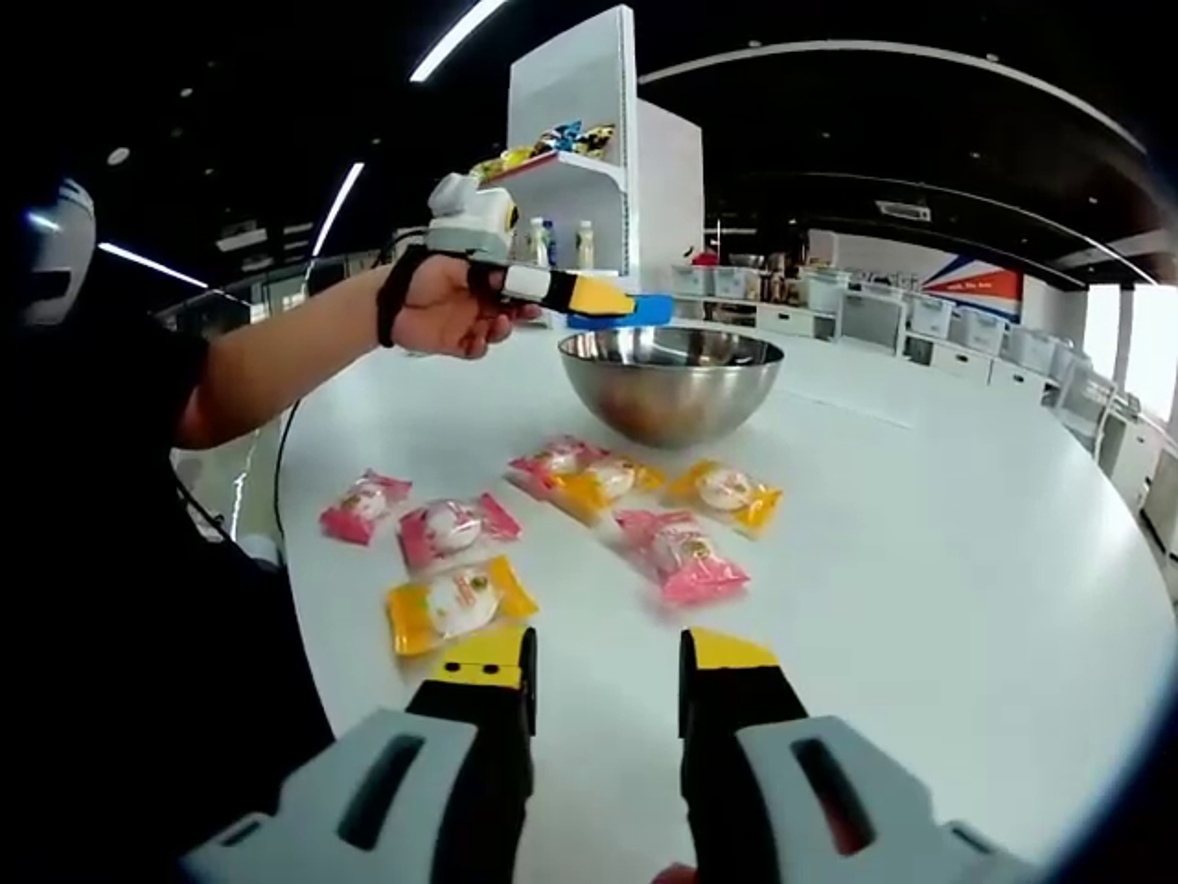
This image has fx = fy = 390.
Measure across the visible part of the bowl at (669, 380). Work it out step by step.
Physical size ~ 15.3 cm
Edges: (575, 387), (770, 387)
Size in pixels = 770 - 575 = 195 px
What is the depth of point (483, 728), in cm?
5.9
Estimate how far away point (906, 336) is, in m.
1.650
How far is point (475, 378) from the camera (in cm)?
59.7
